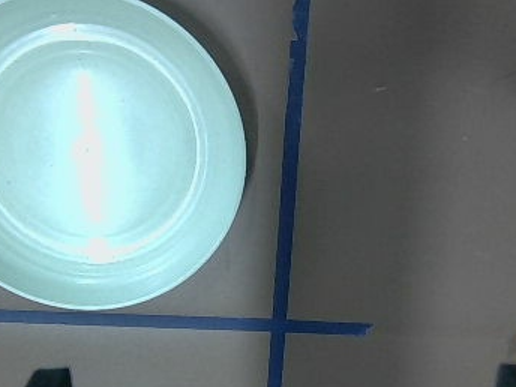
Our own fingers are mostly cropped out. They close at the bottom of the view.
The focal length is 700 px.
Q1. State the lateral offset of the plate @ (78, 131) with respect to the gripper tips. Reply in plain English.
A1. It comes to 0.111 m left.

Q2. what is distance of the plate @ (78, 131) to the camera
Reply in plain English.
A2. 0.428 m, roughly.

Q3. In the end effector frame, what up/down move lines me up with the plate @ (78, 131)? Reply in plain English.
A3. 0.031 m up relative to the gripper axis.

